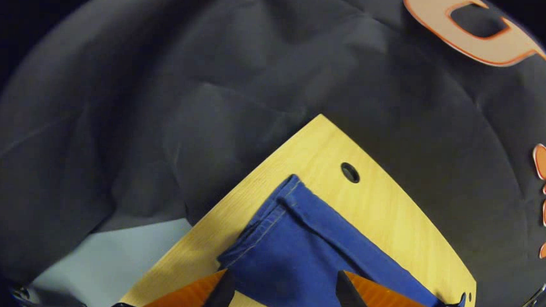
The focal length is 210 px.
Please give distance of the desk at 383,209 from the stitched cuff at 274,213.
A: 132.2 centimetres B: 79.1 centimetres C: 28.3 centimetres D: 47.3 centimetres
C
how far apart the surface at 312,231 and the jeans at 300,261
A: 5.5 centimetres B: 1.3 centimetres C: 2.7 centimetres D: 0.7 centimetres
A
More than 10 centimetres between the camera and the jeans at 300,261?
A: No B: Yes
B
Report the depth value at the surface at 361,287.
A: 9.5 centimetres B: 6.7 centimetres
A
